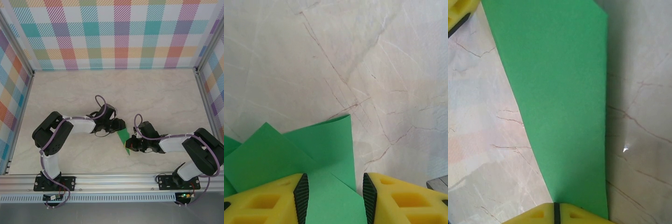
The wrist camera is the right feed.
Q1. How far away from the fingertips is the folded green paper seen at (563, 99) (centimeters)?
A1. roughly 5.1 cm

